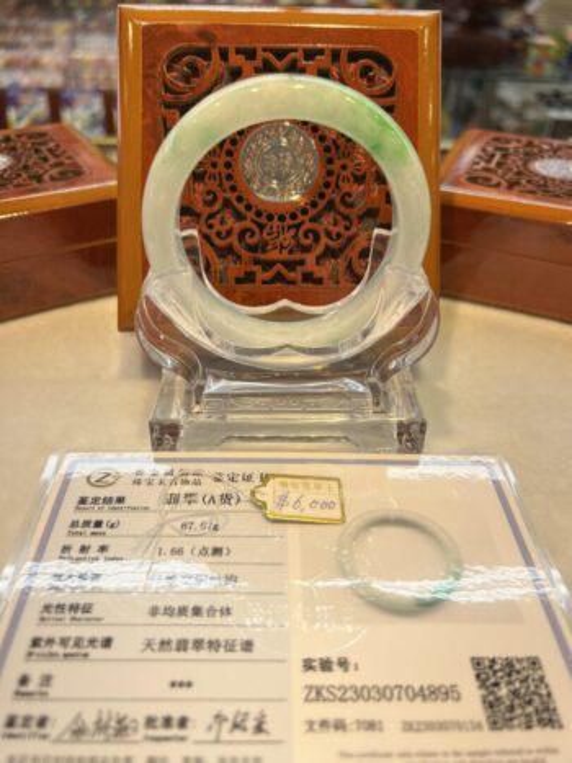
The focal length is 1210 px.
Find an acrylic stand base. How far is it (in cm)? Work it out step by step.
Position in the image: (286, 415)
Endpoints: (152, 415), (424, 419)
Apparent span = √((424 - 152)² + (419 - 415)²) = 272 px
Actual span ≈ 7.2 cm
Distance from the camera = focal length × actual span / apparent span = 1210 × 7.2 / 272 = 32.0 cm
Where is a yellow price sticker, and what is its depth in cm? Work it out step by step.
Position in the image: (299, 499)
Endpoints: (250, 494), (342, 502)
Apparent span = √((342 - 250)² + (502 - 494)²) = 92 px
Actual span ≈ 2.2 cm
Distance from the camera = focal length × actual span / apparent span = 1210 × 2.2 / 92 = 28.9 cm
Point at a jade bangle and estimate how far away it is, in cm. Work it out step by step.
Position in the image: (263, 110)
Endpoints: (152, 267), (407, 139)
Apparent span = √((407 - 152)² + (267 - 139)²) = 285 px
Actual span ≈ 7.1 cm
Distance from the camera = focal length × actual span / apparent span = 1210 × 7.1 / 285 = 30.1 cm
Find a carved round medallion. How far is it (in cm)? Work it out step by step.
Position in the image: (280, 162)
Endpoints: (270, 123), (290, 201)
Apparent span = √((290 - 270)² + (201 - 123)²) = 81 px
Actual span ≈ 2.3 cm
Distance from the camera = focal length × actual span / apparent span = 1210 × 2.3 / 81 = 34.4 cm
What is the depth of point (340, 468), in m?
0.305
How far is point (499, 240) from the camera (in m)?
0.376
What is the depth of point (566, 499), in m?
0.318
